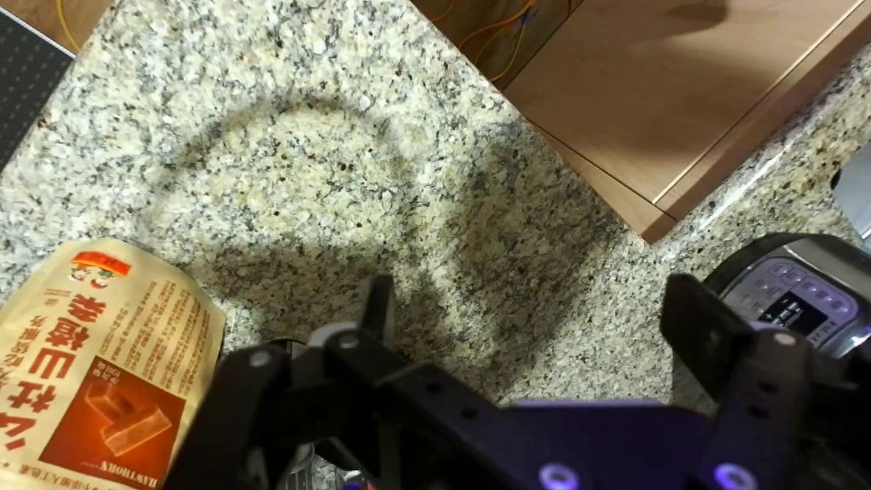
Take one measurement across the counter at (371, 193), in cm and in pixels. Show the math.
Actual span: about 75.7 cm
Edges: (14, 157), (765, 233)
Apparent span = sqrt((765 - 14)^2 + (233 - 157)^2) = 755 px
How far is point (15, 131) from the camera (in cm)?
109.5
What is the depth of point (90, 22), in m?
1.048
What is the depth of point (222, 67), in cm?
38.0
